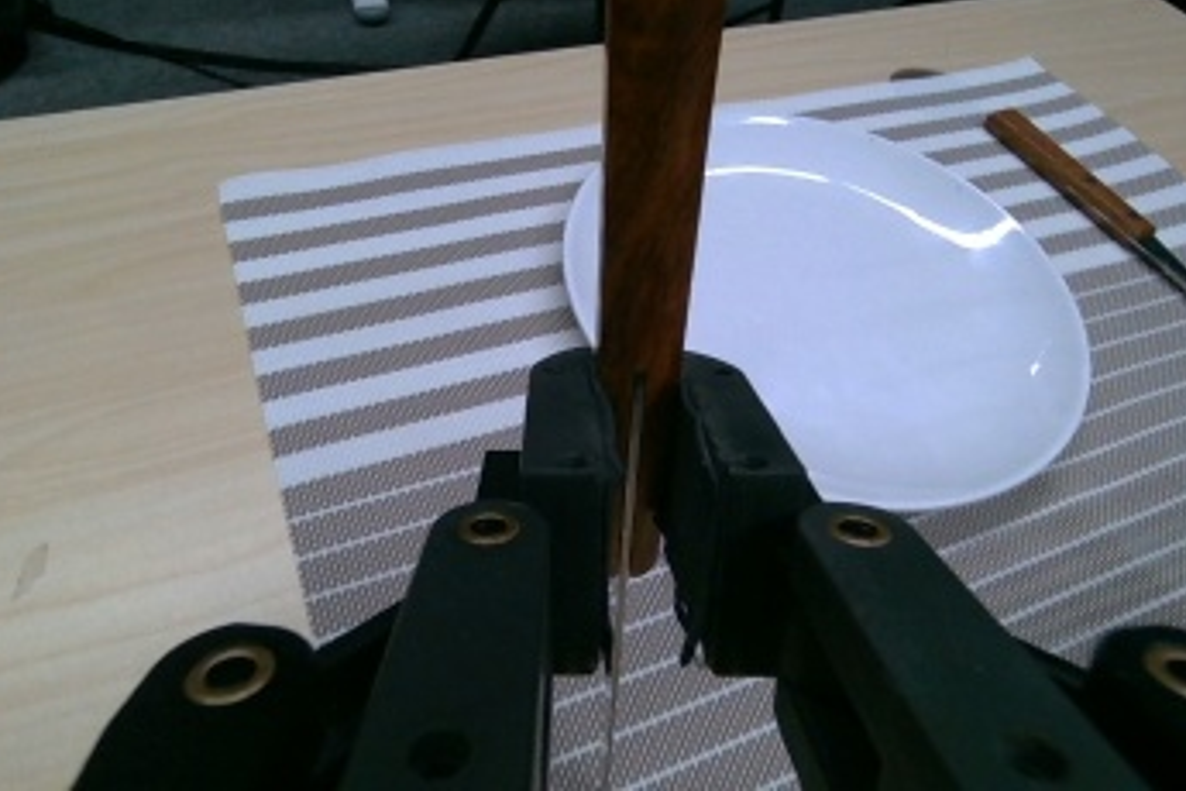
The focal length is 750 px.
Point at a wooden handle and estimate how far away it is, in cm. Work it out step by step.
Location: (1019, 132)
Endpoints: (995, 114), (1142, 238)
Size in the image = √((1142 - 995)² + (238 - 114)²) = 192 px
Actual size ≈ 9.5 cm
Depth = focal length · actual size / size in the image = 750 · 9.5 / 192 = 37.1 cm
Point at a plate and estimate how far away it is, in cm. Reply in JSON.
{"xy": [881, 300], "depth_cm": 29.9}
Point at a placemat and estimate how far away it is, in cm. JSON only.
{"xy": [397, 249], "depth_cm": 29.7}
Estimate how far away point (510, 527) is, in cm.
7.1
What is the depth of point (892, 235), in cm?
32.2
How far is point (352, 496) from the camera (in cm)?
23.3
